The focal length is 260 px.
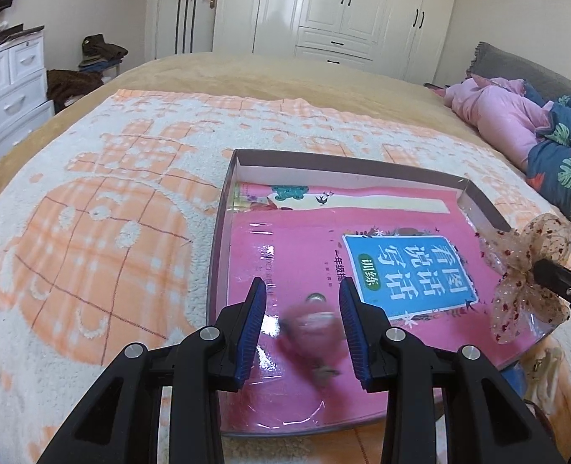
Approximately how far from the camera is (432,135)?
0.503m

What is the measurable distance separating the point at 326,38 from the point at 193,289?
2606mm

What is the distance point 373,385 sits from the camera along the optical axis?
2.44 inches

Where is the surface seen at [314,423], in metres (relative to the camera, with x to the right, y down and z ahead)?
(0.014, 0.104, 0.111)

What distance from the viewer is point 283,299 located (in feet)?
0.551

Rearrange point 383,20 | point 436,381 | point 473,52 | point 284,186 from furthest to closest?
point 383,20 > point 473,52 > point 284,186 > point 436,381

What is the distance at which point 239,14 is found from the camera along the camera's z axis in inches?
67.27

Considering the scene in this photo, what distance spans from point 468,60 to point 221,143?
2.652 metres

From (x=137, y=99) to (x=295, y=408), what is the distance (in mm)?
591

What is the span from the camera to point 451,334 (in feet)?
0.510

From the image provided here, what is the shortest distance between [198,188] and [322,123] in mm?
255

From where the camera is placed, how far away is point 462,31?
1499 mm

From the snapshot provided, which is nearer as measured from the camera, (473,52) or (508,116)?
(508,116)

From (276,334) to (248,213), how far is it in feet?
0.366

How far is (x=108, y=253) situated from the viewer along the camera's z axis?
168mm

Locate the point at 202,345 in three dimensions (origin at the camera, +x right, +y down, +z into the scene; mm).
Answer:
(-25, 34, 69)

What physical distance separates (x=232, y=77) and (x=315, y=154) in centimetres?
57.1

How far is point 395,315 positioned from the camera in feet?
0.542

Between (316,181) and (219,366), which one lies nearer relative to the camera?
(219,366)

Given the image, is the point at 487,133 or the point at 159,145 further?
the point at 487,133

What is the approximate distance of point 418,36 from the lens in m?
1.804

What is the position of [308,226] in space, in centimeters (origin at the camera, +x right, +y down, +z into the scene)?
(2.0, -0.4, 22.2)

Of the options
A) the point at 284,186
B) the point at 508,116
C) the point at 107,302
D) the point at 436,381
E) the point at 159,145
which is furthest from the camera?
the point at 508,116
